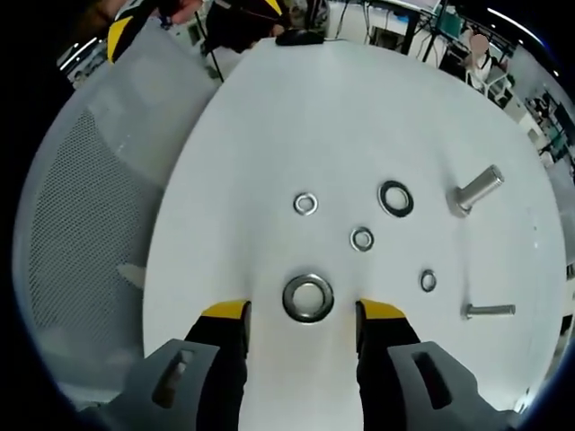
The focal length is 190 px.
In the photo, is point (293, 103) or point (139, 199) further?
point (293, 103)

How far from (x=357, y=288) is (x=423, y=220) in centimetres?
8.6

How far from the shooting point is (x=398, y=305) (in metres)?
0.118

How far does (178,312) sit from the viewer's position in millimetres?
120

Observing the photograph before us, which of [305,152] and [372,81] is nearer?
[305,152]

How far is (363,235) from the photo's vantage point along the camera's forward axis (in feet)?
0.454

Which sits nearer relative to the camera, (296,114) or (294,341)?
(294,341)

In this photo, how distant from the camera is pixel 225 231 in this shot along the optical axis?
0.143 meters

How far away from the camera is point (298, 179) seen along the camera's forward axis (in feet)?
0.515

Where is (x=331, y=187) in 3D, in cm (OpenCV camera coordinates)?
(3.0, -2.7, 15.3)

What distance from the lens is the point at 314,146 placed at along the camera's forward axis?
6.65 inches

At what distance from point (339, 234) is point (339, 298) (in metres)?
0.047

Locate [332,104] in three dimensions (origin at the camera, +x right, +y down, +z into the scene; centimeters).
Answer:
(4.5, -13.6, 19.3)

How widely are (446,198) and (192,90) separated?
343 mm

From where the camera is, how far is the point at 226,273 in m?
0.131

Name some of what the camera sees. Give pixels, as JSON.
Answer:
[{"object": "mesh chair", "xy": [89, 180]}, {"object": "thin small bolt", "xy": [490, 310]}, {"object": "large bolt", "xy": [475, 189]}]

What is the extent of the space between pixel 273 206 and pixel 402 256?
0.362 feet

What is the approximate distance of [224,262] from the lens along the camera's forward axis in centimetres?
13.4
